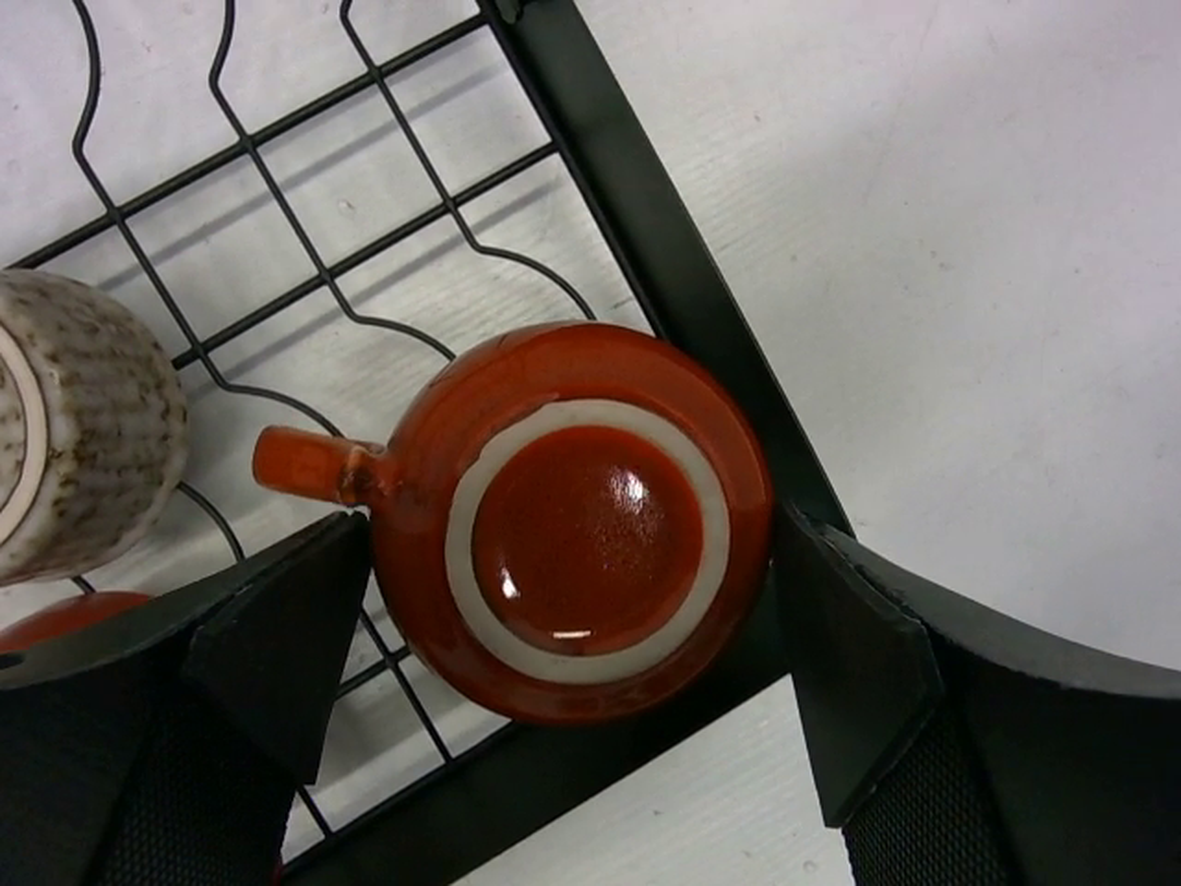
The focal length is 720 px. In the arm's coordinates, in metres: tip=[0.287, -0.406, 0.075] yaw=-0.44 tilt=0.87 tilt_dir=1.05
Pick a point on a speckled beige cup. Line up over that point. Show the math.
Speckled beige cup: pixel (74, 425)
Where the gripper would land: (562, 567)
Error right in the image ≈ -0.092 m
Error up in the image ≈ 0.027 m
Image right, in the arm's axes = (cos(yaw), sin(yaw)) = (cos(-0.44), sin(-0.44)) = (0.905, -0.426)
Image up, in the arm's axes = (-sin(yaw), cos(yaw)) = (0.426, 0.905)
Move = error right × image right + error up × image up = -0.092 × (0.905, -0.426) + 0.027 × (0.426, 0.905) = (-0.072, 0.064) m
Target = tip + move = (0.287, -0.406) + (-0.072, 0.064) = (0.215, -0.342) m
Length of the move = √((-0.072)² + 0.064²) = 0.096 m
Lined up to begin with (within 0.02 m)? 0.096 ≥ 0.02, so no
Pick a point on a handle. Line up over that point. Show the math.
Handle: pixel (305, 462)
Where the gripper would land: (562, 567)
Error right in the image ≈ -0.048 m
Error up in the image ≈ 0.020 m
Image right, in the arm's axes = (cos(yaw), sin(yaw)) = (cos(-0.44), sin(-0.44)) = (0.905, -0.426)
Image up, in the arm's axes = (-sin(yaw), cos(yaw)) = (0.426, 0.905)
Move = error right × image right + error up × image up = -0.048 × (0.905, -0.426) + 0.020 × (0.426, 0.905) = (-0.035, 0.039) m
Target = tip + move = (0.287, -0.406) + (-0.035, 0.039) = (0.252, -0.367) m
Length of the move = √((-0.035)² + 0.039²) = 0.052 m
Lined up to begin with (within 0.02 m)? 0.052 ≥ 0.02, so no
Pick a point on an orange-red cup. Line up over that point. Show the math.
Orange-red cup: pixel (587, 521)
Where the gripper would land: (562, 567)
Error right in the image ≈ 0.002 m
Error up in the image ≈ 0.011 m
Image right, in the arm's axes = (cos(yaw), sin(yaw)) = (cos(-0.44), sin(-0.44)) = (0.905, -0.426)
Image up, in the arm's axes = (-sin(yaw), cos(yaw)) = (0.426, 0.905)
Move = error right × image right + error up × image up = 0.002 × (0.905, -0.426) + 0.011 × (0.426, 0.905) = (0.006, 0.009) m
Target = tip + move = (0.287, -0.406) + (0.006, 0.009) = (0.293, -0.397) m
Length of the move = √(0.006² + 0.009²) = 0.011 m
Lined up to begin with (within 0.02 m)? 0.011 < 0.02, so yes
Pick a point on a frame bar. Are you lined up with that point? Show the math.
Frame bar: pixel (646, 203)
Where the gripper would land: (562, 567)
Error right in the image ≈ 0.016 m
Error up in the image ≈ 0.073 m
Image right, in the arm's axes = (cos(yaw), sin(yaw)) = (cos(-0.44), sin(-0.44)) = (0.905, -0.426)
Image up, in the arm's axes = (-sin(yaw), cos(yaw)) = (0.426, 0.905)
Move = error right × image right + error up × image up = 0.016 × (0.905, -0.426) + 0.073 × (0.426, 0.905) = (0.046, 0.059) m
Target = tip + move = (0.287, -0.406) + (0.046, 0.059) = (0.333, -0.347) m
Length of the move = √(0.046² + 0.059²) = 0.075 m
Lined up (within 0.02 m)? 0.075 ≥ 0.02, so no
